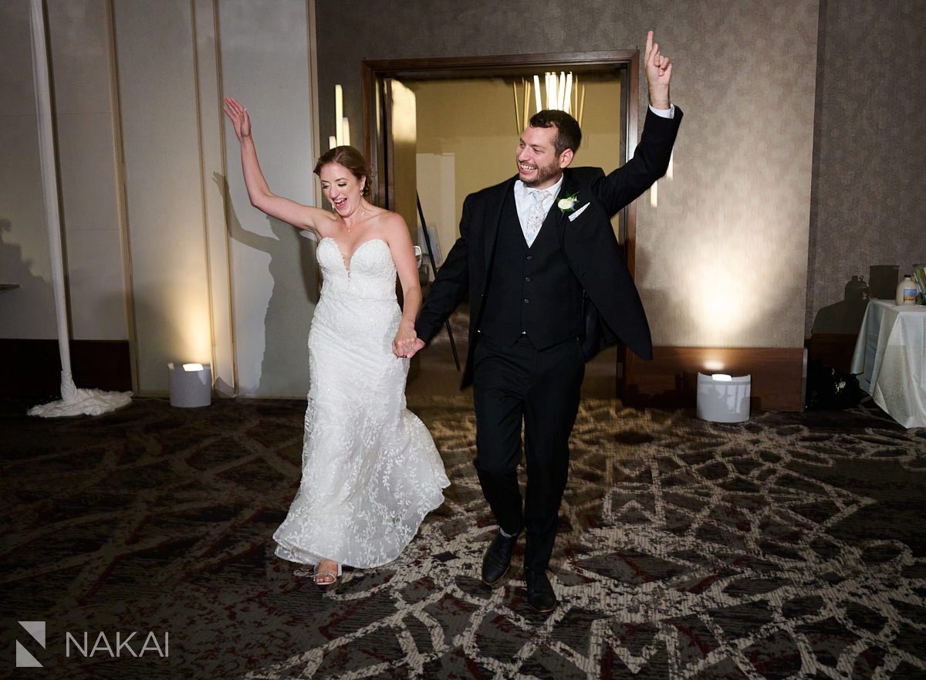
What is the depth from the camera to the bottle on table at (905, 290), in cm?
526.2
